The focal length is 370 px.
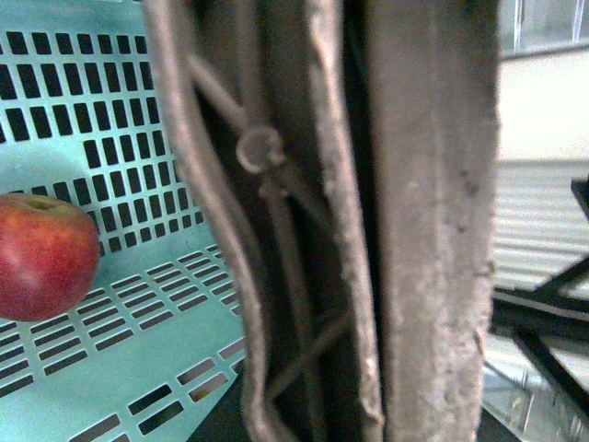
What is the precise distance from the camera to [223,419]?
0.058m
